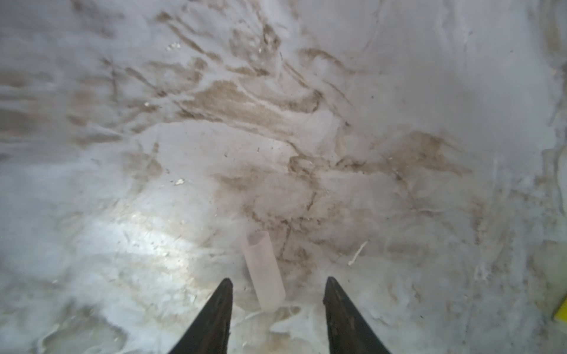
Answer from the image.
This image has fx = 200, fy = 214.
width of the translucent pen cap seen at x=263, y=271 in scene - 1.7 centimetres
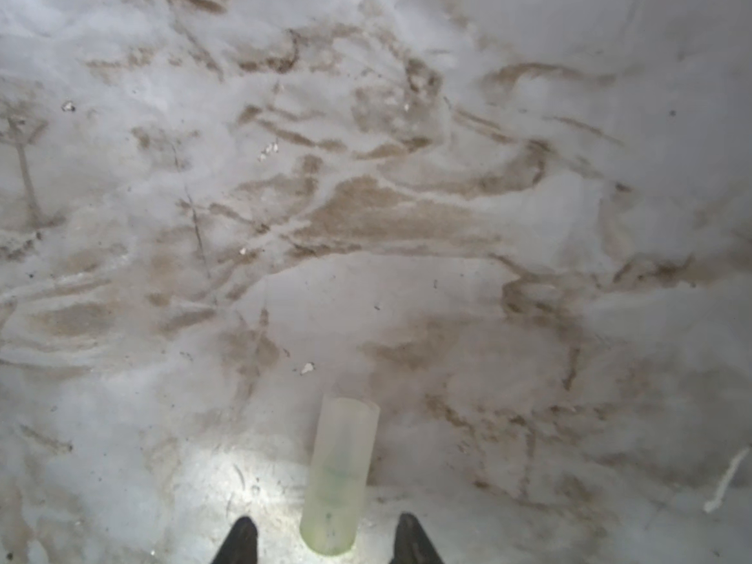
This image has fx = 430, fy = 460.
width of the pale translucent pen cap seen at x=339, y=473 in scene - 1.6 centimetres
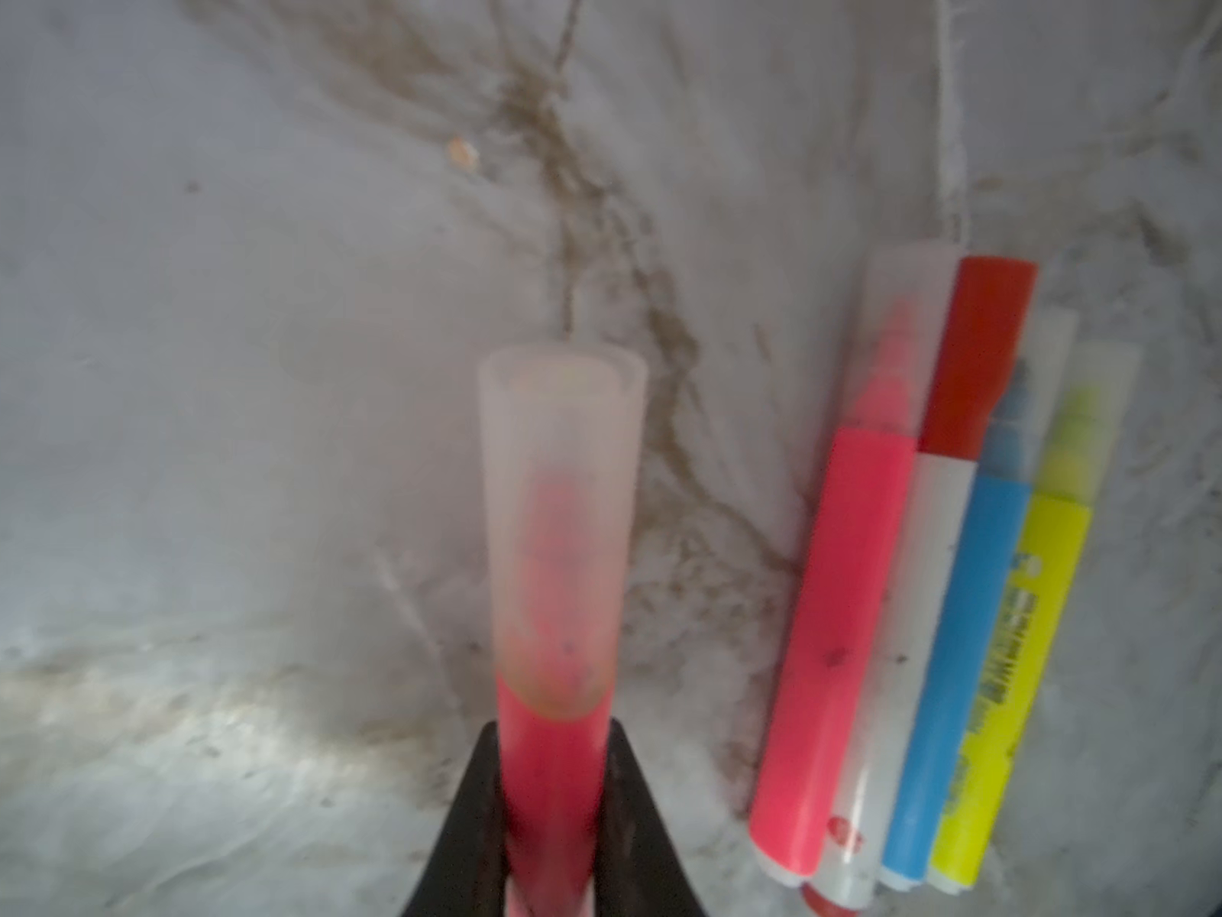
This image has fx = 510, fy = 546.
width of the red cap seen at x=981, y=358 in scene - 1.6 centimetres
